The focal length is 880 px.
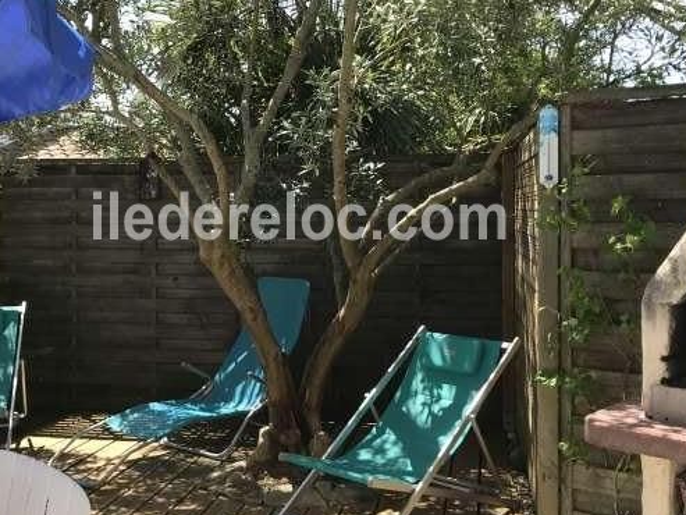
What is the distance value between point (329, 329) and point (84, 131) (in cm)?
247

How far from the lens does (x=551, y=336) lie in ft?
12.7

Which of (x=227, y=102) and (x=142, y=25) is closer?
(x=142, y=25)

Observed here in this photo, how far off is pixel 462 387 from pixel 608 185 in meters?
1.82

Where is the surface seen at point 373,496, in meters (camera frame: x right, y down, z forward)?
(0.17, 1.38, 5.21)

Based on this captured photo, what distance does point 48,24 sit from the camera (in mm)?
2370

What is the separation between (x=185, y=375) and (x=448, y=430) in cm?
298

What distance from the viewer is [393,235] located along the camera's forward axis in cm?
530

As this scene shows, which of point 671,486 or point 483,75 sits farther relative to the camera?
point 483,75

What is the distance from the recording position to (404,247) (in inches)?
243

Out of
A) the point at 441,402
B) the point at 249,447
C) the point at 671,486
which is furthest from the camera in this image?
the point at 249,447

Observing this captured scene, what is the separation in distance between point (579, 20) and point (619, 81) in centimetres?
85

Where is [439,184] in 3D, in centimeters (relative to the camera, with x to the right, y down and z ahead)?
(72, -55, 669)

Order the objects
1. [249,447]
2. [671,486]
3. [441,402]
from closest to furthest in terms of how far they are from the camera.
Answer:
1. [671,486]
2. [441,402]
3. [249,447]

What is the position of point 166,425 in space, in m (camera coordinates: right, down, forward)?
(-1.10, 1.04, 5.49)

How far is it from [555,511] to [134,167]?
4.59 metres

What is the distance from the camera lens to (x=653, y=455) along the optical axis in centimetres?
293

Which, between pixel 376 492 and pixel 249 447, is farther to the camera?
pixel 249 447

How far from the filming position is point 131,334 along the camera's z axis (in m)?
7.29

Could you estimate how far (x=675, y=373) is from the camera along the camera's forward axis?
311 centimetres

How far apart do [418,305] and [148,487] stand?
2.44 metres

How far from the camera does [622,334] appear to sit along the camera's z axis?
3706 mm

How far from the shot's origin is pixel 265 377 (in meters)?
5.79
